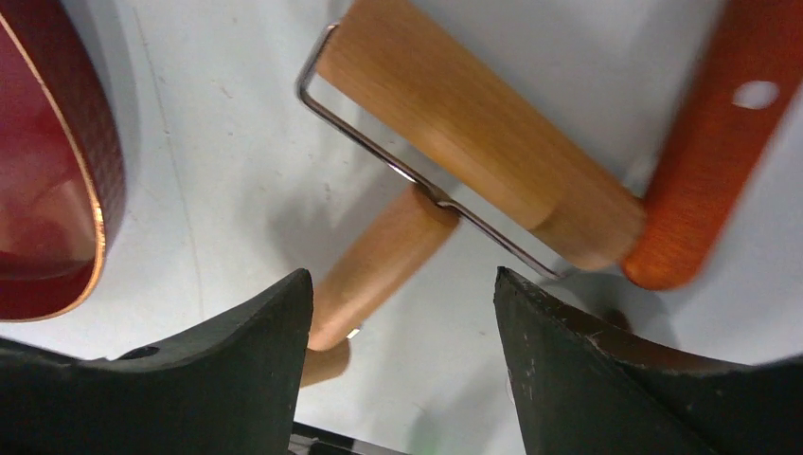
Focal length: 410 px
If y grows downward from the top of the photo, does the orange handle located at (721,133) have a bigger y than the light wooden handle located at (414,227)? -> no
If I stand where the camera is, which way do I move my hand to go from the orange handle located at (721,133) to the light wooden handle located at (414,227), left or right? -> left
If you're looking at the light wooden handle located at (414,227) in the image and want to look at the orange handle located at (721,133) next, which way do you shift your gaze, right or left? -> right
